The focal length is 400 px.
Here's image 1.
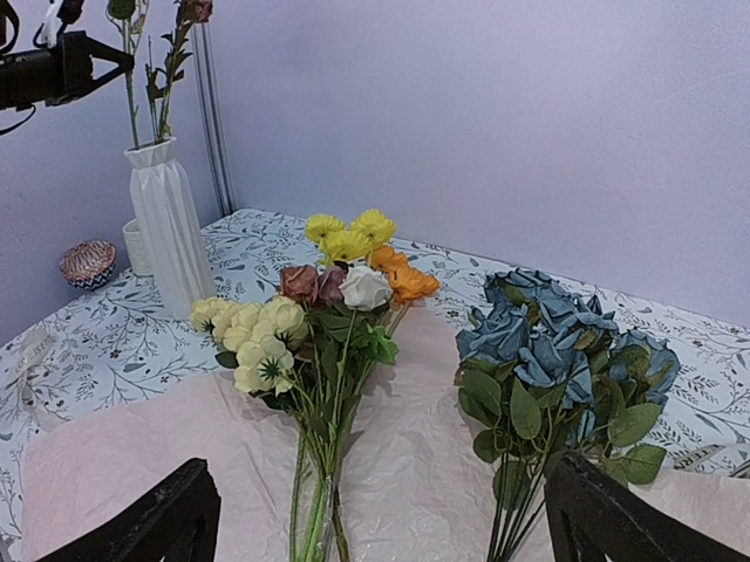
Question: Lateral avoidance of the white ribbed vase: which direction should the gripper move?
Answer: right

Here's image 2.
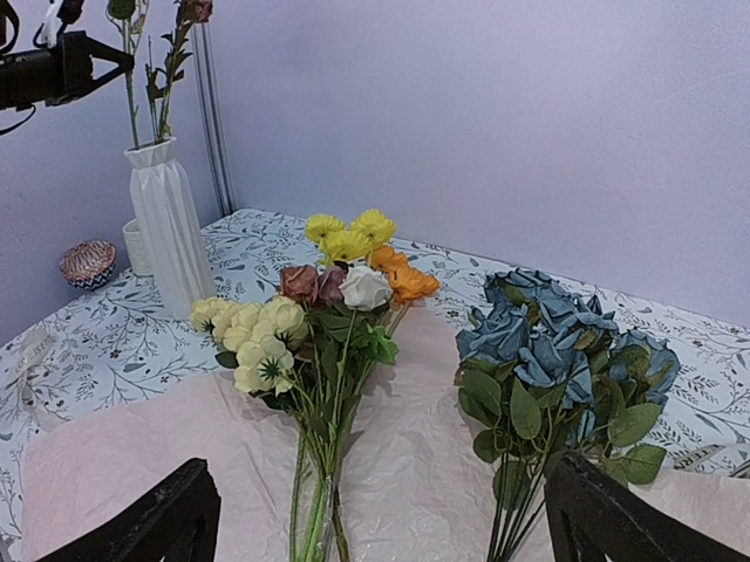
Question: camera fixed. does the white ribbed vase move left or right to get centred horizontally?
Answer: right

